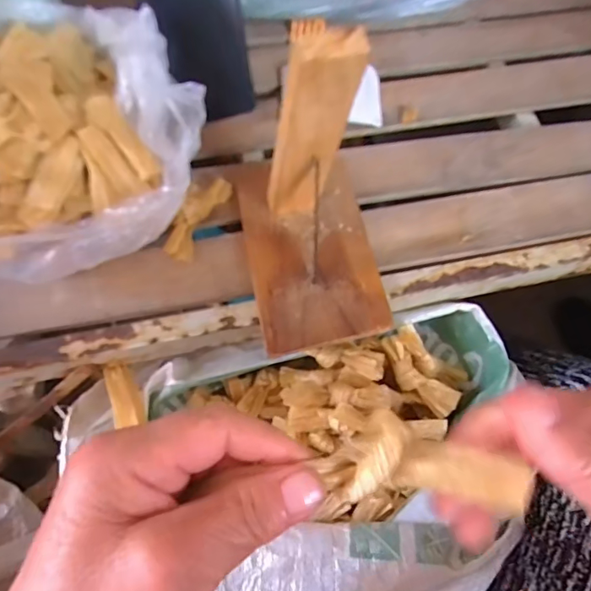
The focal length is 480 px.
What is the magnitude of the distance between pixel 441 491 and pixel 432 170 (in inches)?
13.74

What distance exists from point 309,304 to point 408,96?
0.267 metres

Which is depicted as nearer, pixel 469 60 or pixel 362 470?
pixel 362 470

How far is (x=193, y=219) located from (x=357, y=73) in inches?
7.30

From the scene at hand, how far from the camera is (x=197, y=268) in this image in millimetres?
404

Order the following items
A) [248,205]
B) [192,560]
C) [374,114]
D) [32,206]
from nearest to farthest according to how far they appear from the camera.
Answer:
[192,560] → [32,206] → [248,205] → [374,114]

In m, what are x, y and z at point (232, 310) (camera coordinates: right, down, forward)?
(-0.050, 0.012, 0.385)

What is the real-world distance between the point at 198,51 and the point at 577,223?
14.73 inches

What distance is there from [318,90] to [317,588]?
0.955 ft

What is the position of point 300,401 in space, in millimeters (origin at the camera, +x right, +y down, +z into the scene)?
(4, 83, 381)

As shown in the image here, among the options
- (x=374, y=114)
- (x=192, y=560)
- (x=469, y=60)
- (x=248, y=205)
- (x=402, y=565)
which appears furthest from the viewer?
(x=469, y=60)

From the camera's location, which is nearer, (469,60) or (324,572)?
(324,572)

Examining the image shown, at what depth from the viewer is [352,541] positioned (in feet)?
0.984

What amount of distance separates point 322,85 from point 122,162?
18.3cm

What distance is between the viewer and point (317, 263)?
0.396 metres

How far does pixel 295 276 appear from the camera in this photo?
0.389 meters

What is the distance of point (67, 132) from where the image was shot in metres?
0.370

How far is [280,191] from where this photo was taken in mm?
369

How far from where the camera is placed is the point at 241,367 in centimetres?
39.4

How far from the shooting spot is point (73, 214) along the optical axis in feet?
1.200

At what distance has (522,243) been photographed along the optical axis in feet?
1.401

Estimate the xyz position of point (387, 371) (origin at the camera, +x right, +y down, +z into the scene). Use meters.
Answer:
(0.080, 0.065, 0.417)
